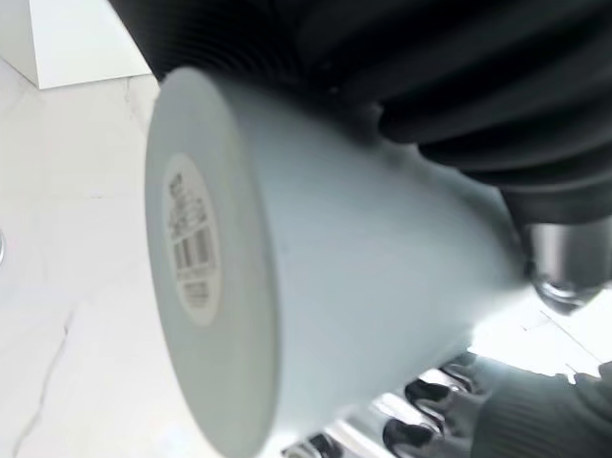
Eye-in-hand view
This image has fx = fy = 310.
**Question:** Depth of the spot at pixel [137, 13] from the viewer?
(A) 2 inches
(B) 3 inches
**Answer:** (B) 3 inches

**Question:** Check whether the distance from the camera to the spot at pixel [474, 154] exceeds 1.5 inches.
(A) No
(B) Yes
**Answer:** (B) Yes

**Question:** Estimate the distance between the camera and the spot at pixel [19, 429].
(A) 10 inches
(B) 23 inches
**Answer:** (B) 23 inches

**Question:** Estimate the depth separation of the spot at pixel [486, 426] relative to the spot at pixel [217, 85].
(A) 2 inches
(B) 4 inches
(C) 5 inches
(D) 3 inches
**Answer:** (B) 4 inches

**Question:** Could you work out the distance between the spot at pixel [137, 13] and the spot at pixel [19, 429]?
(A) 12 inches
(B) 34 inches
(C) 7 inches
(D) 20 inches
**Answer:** (B) 34 inches

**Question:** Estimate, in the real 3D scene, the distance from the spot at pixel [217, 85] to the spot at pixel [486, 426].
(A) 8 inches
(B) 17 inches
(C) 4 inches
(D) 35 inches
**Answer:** (A) 8 inches

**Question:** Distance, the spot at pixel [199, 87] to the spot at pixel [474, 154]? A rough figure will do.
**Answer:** 2 inches

